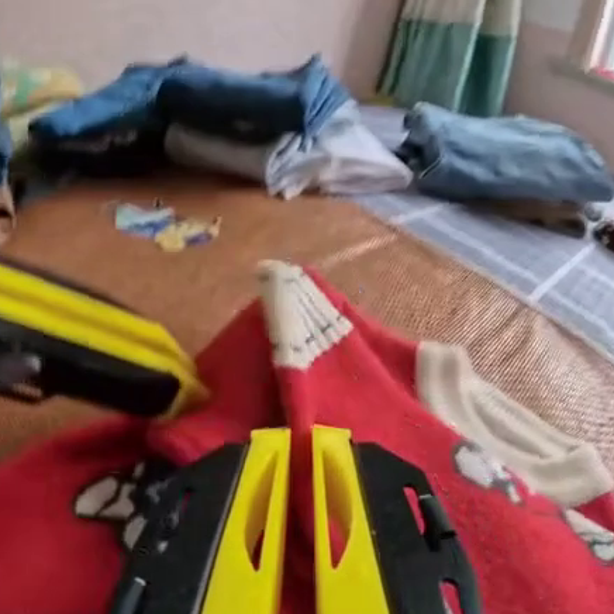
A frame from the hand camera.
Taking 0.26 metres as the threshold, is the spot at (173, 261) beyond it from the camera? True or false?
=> True
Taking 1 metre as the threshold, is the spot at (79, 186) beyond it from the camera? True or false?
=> False
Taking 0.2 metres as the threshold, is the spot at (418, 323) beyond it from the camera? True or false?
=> True
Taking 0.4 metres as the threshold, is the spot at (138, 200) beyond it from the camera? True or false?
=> True
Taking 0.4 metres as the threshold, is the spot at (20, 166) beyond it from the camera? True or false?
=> True
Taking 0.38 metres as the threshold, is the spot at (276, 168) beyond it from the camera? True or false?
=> True
